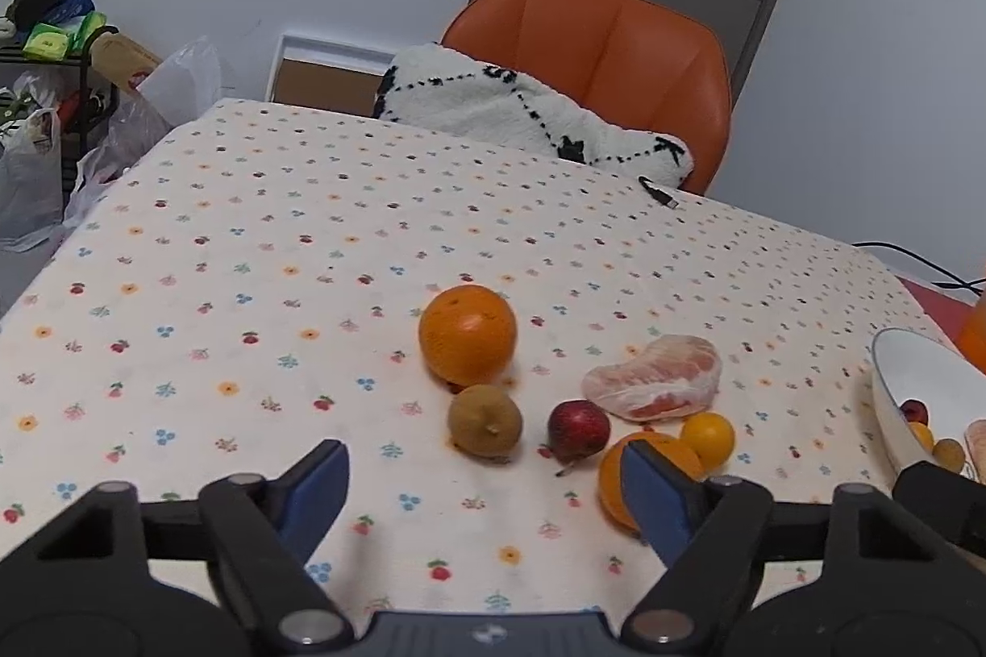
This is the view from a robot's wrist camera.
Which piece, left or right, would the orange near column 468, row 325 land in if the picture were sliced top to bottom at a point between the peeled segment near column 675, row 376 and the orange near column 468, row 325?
left
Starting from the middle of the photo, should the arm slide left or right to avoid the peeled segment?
left
